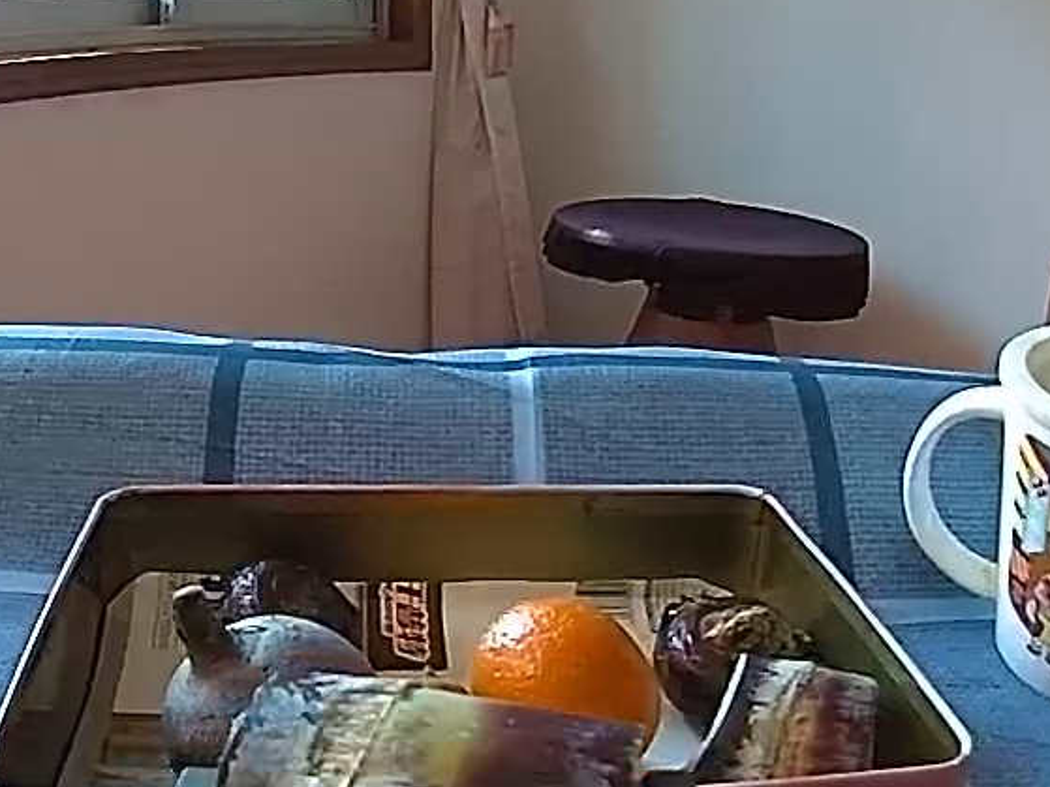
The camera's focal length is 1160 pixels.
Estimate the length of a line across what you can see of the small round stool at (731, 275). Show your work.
True span ≈ 57.1 cm
Endpoints: (553, 268), (869, 281)
Apparent span = √((869 - 553)² + (281 - 268)²) = 316 px
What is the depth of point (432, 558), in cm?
35.1
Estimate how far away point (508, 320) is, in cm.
250.4
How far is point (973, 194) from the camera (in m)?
2.156
